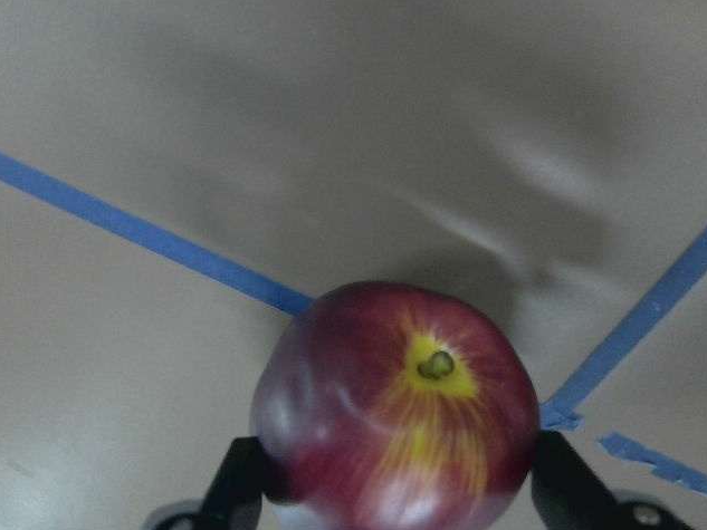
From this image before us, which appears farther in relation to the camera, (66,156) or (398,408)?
(66,156)

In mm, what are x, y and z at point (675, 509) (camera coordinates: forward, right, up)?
(196, 123, -93)

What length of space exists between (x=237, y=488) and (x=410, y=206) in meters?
0.089

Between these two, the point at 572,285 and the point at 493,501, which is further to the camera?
the point at 572,285

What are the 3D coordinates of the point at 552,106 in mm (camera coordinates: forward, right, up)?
(135, 52, 41)

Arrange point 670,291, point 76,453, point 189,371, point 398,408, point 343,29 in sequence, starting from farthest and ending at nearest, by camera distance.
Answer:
point 76,453, point 189,371, point 670,291, point 343,29, point 398,408

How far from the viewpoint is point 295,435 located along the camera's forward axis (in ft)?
0.390

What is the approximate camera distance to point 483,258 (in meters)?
0.159

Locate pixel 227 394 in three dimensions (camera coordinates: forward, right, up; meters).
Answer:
(0.202, -0.049, -0.050)

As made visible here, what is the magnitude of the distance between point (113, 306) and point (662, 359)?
0.189m

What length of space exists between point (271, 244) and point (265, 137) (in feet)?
0.114

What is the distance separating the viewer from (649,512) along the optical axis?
0.102 m

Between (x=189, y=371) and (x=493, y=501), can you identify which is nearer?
(x=493, y=501)

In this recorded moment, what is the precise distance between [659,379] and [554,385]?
0.108 feet

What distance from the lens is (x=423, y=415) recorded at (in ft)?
0.369

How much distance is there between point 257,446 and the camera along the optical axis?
0.465 feet

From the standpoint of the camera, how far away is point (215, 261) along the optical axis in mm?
174

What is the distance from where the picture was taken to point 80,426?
22.5cm

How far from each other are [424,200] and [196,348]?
103mm

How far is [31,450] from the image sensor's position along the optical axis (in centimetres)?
23.9

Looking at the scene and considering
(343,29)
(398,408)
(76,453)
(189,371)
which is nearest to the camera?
(398,408)

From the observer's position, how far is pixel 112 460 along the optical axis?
233 mm

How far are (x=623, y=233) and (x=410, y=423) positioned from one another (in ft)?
0.283
